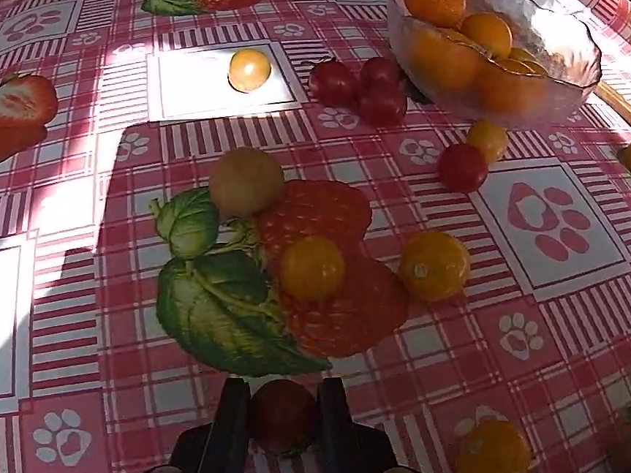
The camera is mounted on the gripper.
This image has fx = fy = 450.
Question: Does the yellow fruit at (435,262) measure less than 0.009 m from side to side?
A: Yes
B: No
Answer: B

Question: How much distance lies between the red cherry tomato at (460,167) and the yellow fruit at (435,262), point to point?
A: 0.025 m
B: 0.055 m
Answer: B

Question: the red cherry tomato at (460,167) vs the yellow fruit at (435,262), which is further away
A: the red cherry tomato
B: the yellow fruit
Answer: A

